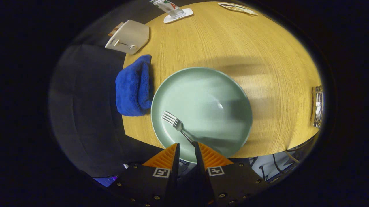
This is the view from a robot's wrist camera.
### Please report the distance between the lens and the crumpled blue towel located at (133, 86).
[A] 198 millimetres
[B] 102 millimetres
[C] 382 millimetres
[A]

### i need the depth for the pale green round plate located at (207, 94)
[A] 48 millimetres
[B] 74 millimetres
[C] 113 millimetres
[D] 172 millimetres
[D]

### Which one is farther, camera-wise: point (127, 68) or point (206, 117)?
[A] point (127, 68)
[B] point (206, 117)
[A]

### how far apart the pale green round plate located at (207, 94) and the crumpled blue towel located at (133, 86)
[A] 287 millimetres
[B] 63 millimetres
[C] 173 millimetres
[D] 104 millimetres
[C]

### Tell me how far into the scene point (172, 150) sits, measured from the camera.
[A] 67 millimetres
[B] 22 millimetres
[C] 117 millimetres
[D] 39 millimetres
[C]

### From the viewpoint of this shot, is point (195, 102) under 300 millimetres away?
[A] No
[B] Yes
[B]

